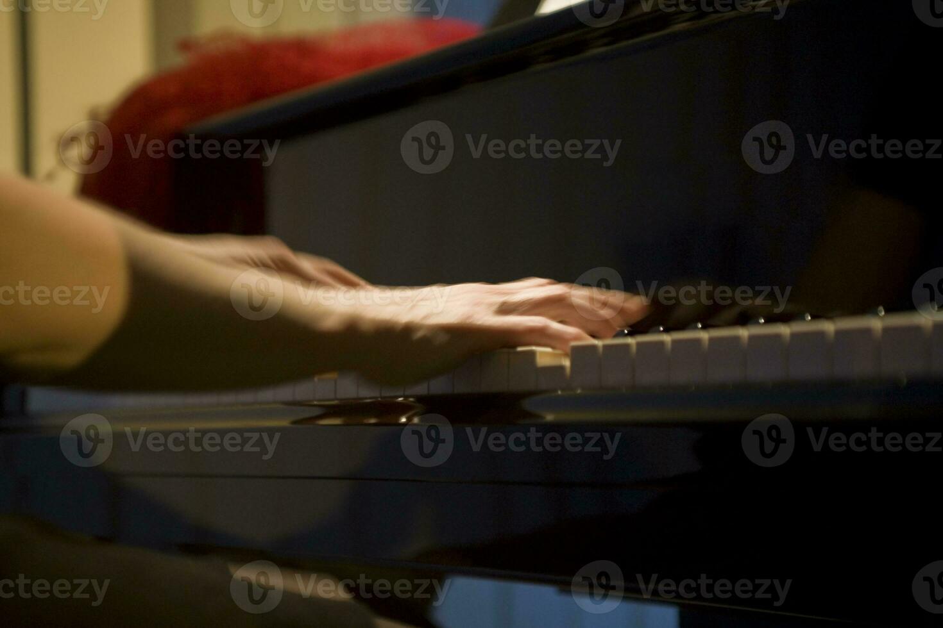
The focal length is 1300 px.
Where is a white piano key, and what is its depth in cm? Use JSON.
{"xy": [905, 345], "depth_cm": 49.5}
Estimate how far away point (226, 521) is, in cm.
70.6
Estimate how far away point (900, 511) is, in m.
0.50
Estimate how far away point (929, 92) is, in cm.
59.2
